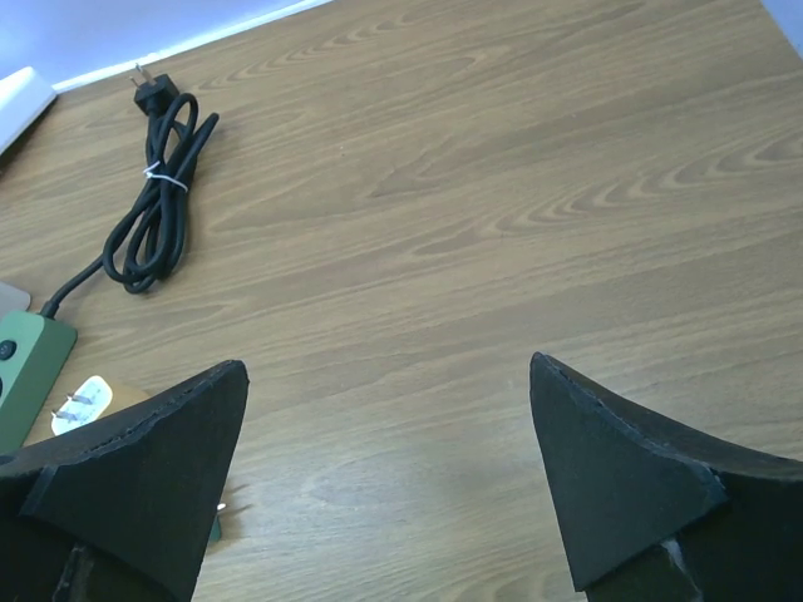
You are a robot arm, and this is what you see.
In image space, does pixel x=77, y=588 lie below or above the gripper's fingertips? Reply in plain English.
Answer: In the photo, pixel x=77, y=588 is below the gripper's fingertips.
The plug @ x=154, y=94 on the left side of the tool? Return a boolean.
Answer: true
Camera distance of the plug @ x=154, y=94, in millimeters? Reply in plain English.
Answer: The z-distance from the camera to the plug @ x=154, y=94 is 448 mm.
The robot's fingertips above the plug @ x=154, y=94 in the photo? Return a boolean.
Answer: False.
